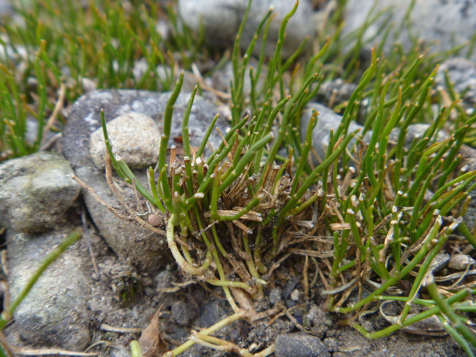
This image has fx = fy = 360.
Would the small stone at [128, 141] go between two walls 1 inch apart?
yep
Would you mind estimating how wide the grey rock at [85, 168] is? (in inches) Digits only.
1.4
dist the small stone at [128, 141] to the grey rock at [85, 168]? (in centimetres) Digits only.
1.2
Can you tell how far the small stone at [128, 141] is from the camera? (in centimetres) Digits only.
7.1
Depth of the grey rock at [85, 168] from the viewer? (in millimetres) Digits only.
74
